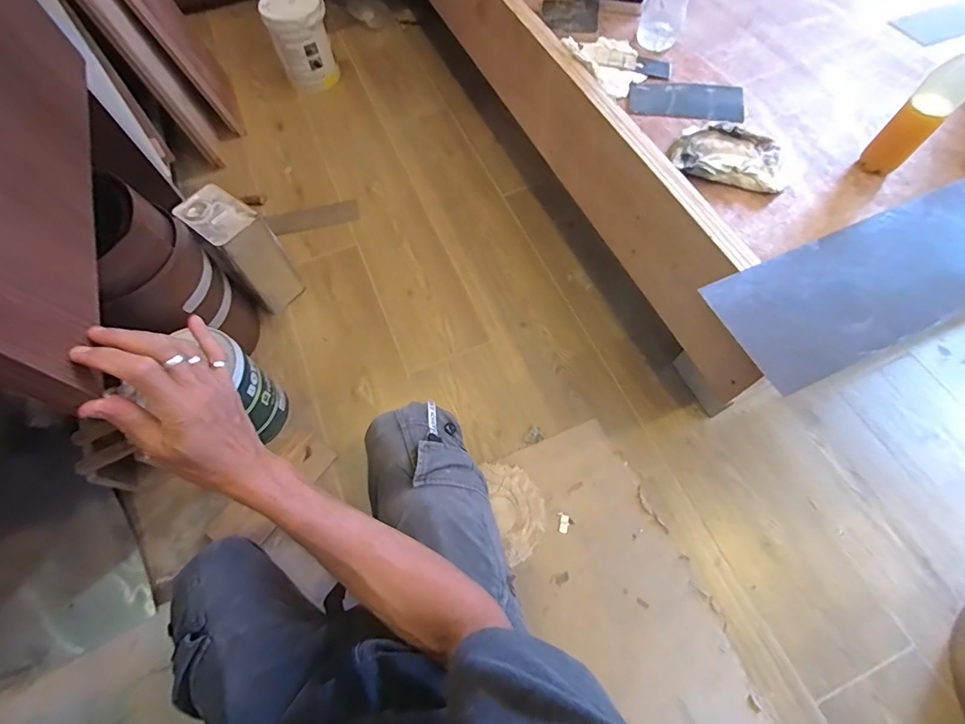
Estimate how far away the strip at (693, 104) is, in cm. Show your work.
Edge pixels: (628, 96), (743, 104)
True size: about 20.3 cm
Size in pixels = sqrt((743 - 628)^2 + (104 - 96)^2) = 115 px
Focal length: about 430 px
Depth = focal length * true size / size in pixels = 430 * 20.3 / 115 = 75.9 cm
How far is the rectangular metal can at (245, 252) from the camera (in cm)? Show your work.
Edge pixels: (194, 193), (299, 295)
True size: about 32.7 cm
Size in pixels = sqrt((299 - 194)^2 + (295 - 193)^2) = 146 px
Depth = focal length * true size / size in pixels = 430 * 32.7 / 146 = 96.3 cm
